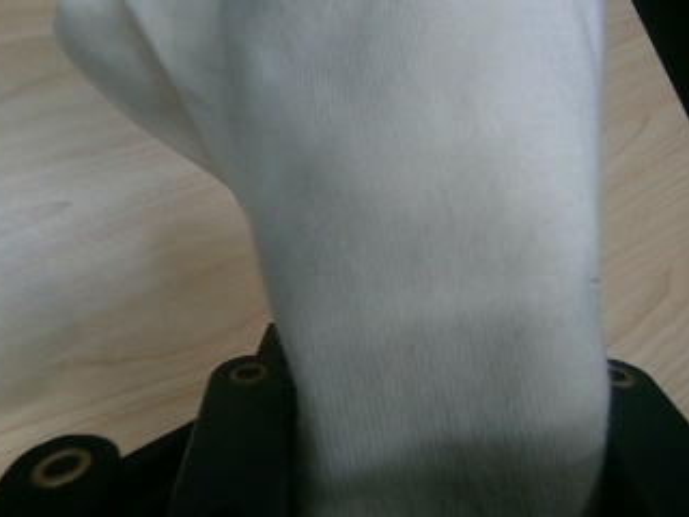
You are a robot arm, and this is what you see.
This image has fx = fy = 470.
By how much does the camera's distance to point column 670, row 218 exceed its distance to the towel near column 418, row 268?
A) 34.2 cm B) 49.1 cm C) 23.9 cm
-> C
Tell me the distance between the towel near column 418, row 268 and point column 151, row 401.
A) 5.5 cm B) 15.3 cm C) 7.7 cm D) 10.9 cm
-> B
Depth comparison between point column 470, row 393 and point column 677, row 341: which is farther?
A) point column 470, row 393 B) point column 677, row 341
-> B
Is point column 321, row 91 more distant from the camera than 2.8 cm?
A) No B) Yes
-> B
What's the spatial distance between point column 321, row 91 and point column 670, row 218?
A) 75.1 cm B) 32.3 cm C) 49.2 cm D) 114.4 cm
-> B
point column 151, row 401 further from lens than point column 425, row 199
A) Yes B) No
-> A
